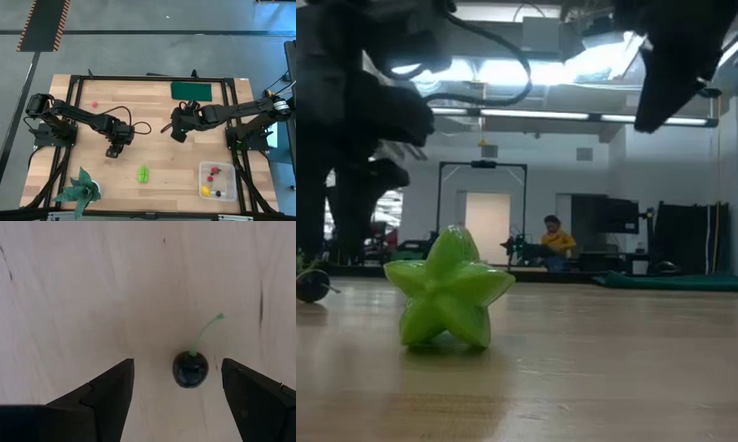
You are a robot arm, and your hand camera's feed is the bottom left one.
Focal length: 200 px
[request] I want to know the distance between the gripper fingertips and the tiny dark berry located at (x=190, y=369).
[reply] 19 millimeters from the fingertips.
